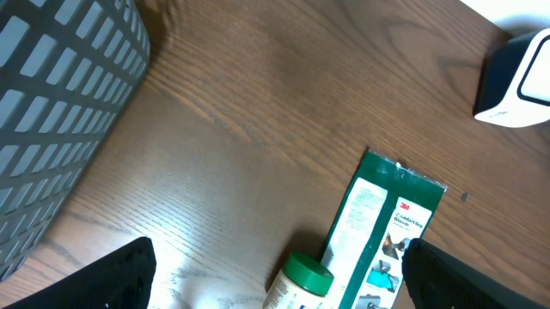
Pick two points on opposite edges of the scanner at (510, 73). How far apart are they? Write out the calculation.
True size ~ 12.9 cm
Edge pixels: (510, 39), (510, 127)
Apparent size = 127 - 39 = 88 px
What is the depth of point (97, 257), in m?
0.361
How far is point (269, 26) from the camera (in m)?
0.391
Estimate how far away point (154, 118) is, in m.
0.370
